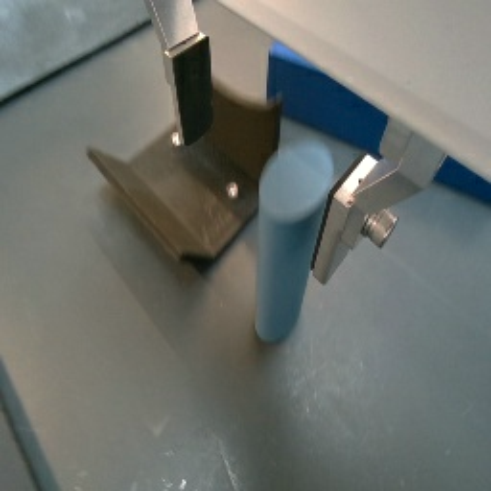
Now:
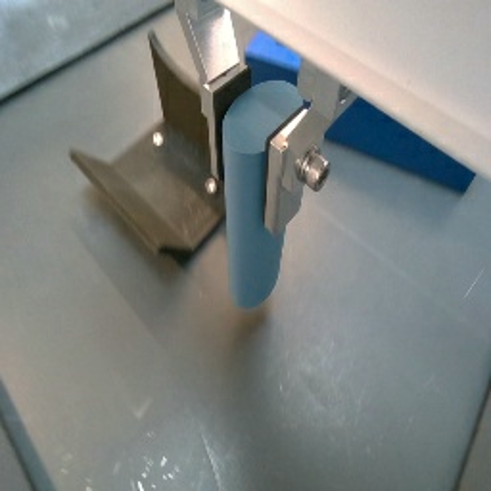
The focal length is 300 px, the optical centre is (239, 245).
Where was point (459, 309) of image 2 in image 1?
out of view
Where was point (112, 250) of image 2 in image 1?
[128, 253]
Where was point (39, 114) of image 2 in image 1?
[54, 108]
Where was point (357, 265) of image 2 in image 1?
[386, 281]
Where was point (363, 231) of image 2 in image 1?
[392, 244]
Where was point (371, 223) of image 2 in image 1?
[400, 236]
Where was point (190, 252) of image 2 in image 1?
[211, 260]
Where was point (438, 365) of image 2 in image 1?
[476, 393]
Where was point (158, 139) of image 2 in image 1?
[176, 139]
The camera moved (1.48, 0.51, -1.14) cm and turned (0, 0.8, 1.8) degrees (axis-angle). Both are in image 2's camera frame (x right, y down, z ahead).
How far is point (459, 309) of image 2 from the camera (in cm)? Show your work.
In image 1: out of view, so can't triangulate
Depth ≈ 22.3 cm
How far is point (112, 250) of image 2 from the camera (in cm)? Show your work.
In image 1: (128, 253)
Lens distortion: small
With the camera's turn undone = (128, 253) rotated by (0, -0.8, -1.8) degrees = (124, 257)
Parallax in x = 124 - 112 = 12 px
Pixels from centre = 124 - 239 = -115 px
Depth = (focal length × move right - pixels from centre × move ahead) / parallax = (300 × 1.48 - (-115) × (-1.14)) / 12 = (444 - 131.1) / 12 = 312.9 / 12 = 26.1 cm
